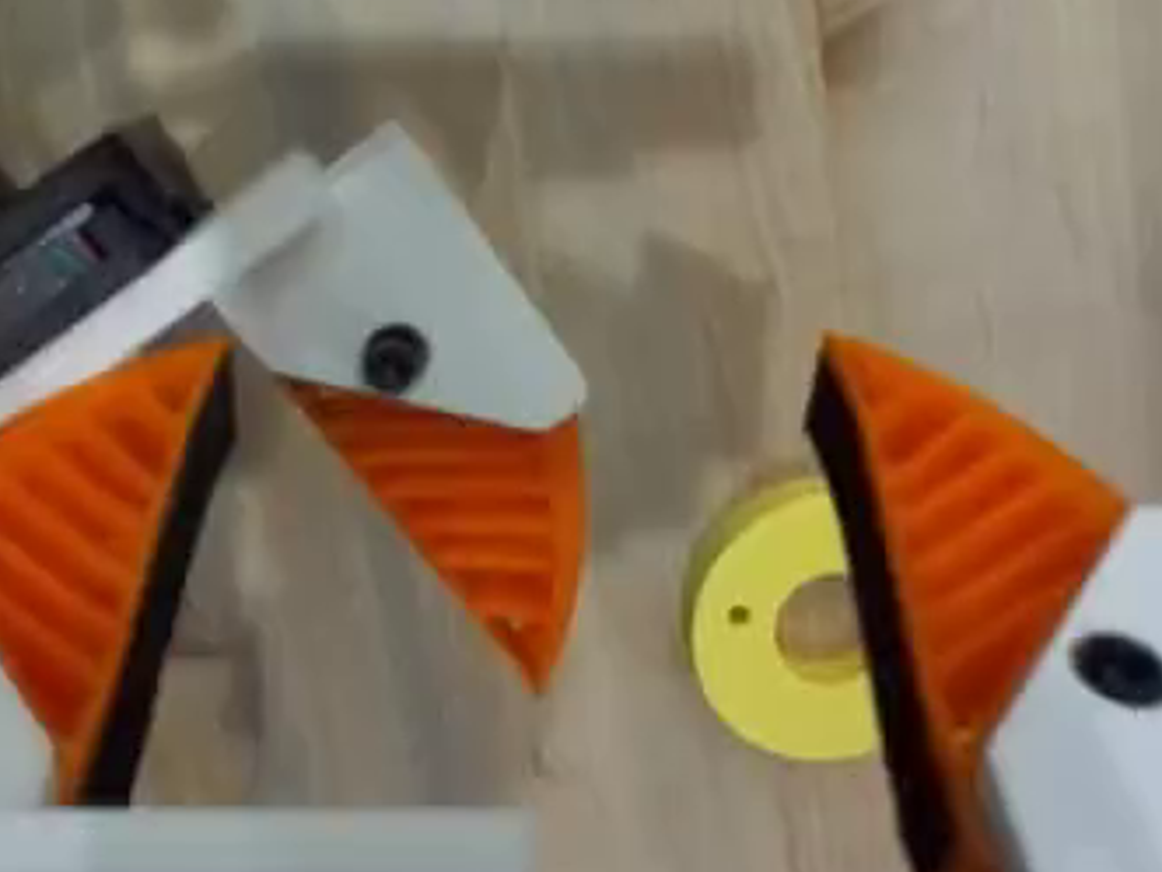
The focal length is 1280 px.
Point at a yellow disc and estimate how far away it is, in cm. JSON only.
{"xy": [789, 705], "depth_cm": 39.7}
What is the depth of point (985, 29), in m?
0.379
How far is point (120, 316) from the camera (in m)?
0.184
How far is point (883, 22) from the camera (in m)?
0.376
